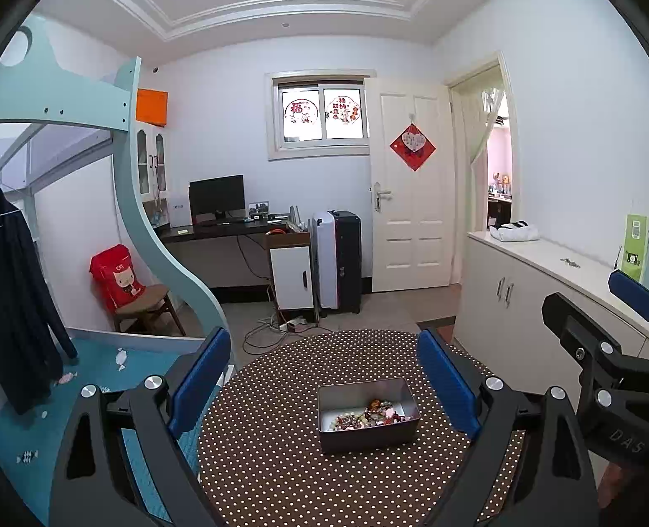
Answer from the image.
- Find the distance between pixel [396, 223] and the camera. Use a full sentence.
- Seen from the camera, pixel [396, 223] lies at a depth of 2.20 m.
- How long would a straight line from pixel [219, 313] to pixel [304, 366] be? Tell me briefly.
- The straight-line distance between pixel [219, 313] and pixel [304, 366] is 0.47 m.
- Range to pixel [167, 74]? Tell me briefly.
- The photo places pixel [167, 74] at a depth of 1.67 m.
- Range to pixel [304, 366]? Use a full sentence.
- In this image, the depth of pixel [304, 366] is roughly 0.51 m.
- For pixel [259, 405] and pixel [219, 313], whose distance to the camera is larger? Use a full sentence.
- Seen from the camera, of pixel [259, 405] and pixel [219, 313] the further one is pixel [219, 313].
